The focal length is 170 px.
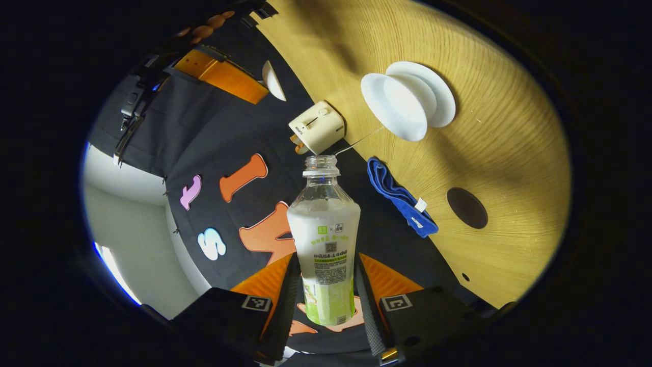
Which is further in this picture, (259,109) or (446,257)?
(259,109)

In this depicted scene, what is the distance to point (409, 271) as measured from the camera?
435 millimetres

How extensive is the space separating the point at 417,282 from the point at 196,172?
126.9 centimetres

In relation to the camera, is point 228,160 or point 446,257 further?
point 228,160

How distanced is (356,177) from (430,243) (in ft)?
1.312

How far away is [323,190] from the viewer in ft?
0.359

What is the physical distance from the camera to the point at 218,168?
710 millimetres

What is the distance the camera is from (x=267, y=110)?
0.709 metres

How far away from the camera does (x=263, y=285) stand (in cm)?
7.9

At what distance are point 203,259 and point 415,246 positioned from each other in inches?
44.05

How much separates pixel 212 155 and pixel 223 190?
11.04 inches

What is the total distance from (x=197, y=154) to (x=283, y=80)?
0.729 meters

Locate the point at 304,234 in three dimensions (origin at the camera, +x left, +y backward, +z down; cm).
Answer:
(1.4, -10.0, 3.6)

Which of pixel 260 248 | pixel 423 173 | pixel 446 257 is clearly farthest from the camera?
pixel 260 248

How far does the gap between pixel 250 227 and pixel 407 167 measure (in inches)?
23.88

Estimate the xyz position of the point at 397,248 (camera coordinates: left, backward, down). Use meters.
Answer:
(-0.243, -0.472, 0.245)

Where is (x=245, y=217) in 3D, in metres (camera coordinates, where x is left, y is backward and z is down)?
(0.334, -0.603, 0.154)

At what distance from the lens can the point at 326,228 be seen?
9.6 cm

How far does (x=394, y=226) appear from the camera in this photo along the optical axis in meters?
0.499

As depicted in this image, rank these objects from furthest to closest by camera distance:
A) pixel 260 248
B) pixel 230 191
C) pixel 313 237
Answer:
pixel 230 191, pixel 260 248, pixel 313 237

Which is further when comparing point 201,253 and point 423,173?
point 201,253

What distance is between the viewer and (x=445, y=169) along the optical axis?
0.229 metres

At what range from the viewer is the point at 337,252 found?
100 millimetres
